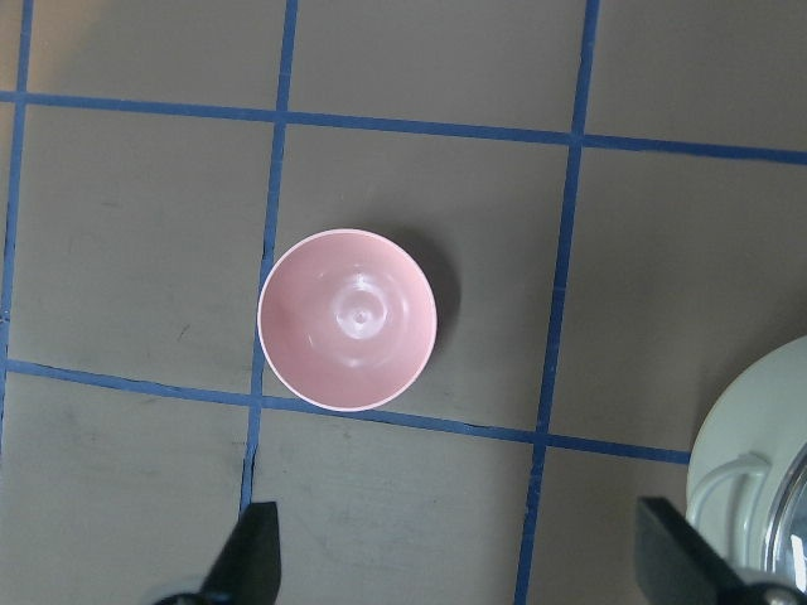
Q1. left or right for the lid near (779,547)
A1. Right

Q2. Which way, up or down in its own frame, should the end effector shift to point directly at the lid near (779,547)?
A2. Down

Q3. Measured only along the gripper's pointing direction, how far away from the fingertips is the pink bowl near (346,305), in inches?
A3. 12.5 in

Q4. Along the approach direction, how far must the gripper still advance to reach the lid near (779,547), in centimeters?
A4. 15.3 cm

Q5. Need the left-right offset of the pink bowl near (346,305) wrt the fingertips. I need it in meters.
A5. Left 0.062 m

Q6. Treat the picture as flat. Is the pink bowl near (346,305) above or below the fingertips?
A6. Above

